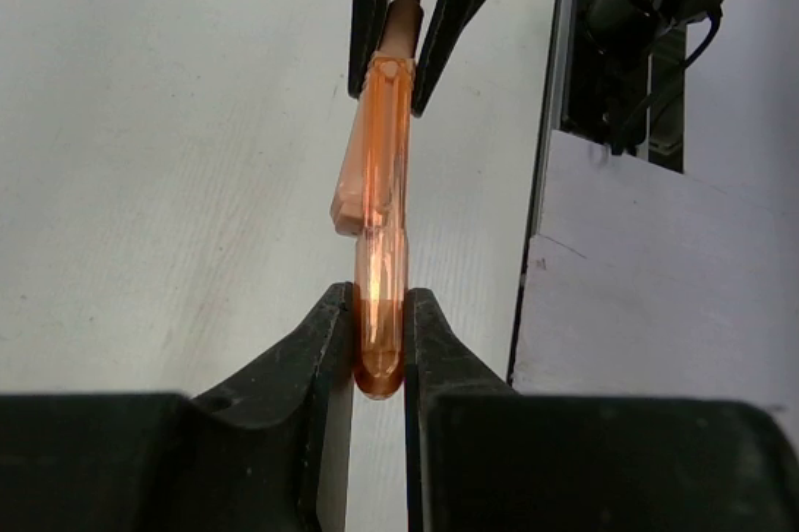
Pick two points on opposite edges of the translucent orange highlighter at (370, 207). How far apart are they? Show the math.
Real size ≈ 9.0 cm
Edges: (361, 390), (380, 41)
Size in pixels = √((380 − 361)² + (390 − 41)²) = 350 px
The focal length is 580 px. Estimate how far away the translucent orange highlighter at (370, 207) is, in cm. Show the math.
Distance from the camera = focal length × real size ÷ size in pixels = 580 × 9.0 ÷ 350 = 14.9 cm
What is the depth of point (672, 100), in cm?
49.3
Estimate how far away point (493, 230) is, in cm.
40.7
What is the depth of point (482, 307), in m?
0.386
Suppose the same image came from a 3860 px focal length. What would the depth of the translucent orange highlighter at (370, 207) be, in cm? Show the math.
Distance from the camera = focal length × real size ÷ size in pixels = 3860 × 9.0 ÷ 350 = 99.3 cm
